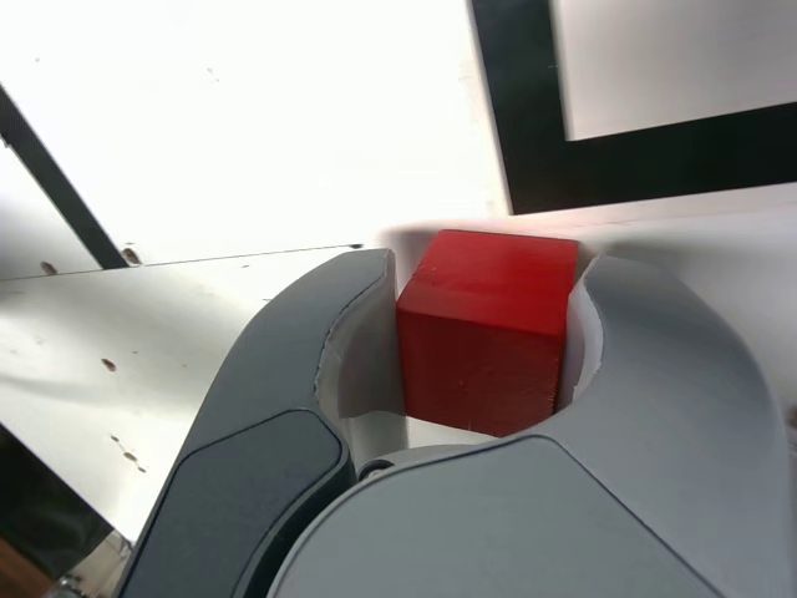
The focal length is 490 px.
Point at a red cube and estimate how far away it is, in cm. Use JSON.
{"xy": [487, 330], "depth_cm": 11.1}
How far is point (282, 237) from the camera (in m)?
0.172
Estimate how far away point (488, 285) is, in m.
0.121
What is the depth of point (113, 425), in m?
0.336
